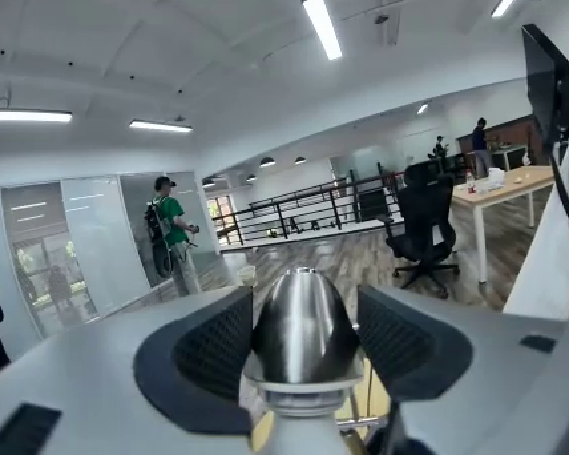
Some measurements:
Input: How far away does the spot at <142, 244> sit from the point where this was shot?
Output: 12.4 feet
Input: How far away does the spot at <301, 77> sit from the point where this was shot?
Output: 11.2 feet
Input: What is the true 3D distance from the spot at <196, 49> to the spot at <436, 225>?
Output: 13.6 feet
